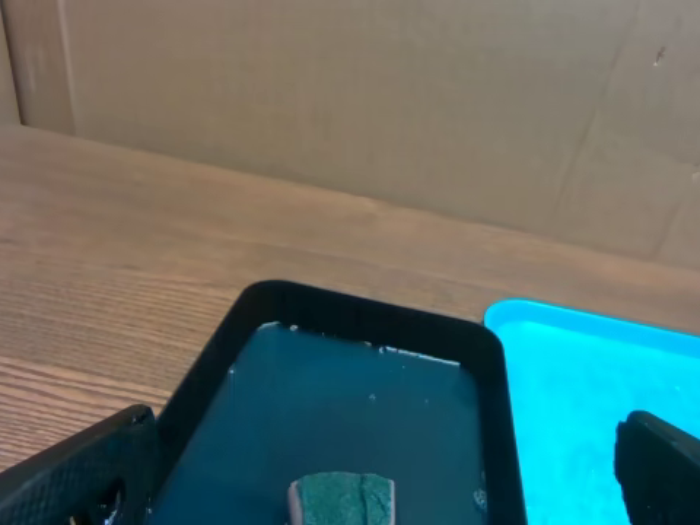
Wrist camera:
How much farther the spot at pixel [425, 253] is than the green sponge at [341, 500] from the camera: 0.29 meters.
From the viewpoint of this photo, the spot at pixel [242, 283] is 0.42 meters away.
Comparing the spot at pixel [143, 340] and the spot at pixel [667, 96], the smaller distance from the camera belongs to the spot at pixel [143, 340].
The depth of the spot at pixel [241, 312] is 0.34 meters.
